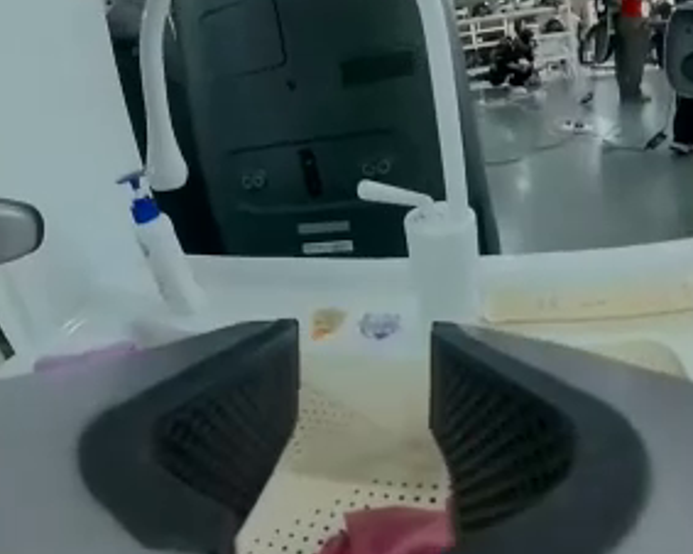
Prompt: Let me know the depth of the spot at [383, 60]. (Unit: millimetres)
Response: The camera is 482 millimetres from the spot at [383, 60].

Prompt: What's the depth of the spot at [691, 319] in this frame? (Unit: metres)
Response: Roughly 0.235 metres.

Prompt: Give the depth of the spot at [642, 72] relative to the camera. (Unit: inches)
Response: That's 89.9 inches.

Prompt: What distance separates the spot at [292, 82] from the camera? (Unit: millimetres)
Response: Somewhere near 529 millimetres.

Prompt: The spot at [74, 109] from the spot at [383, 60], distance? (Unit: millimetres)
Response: My estimate is 448 millimetres.

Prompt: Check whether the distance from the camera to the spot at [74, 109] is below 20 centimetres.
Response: No.

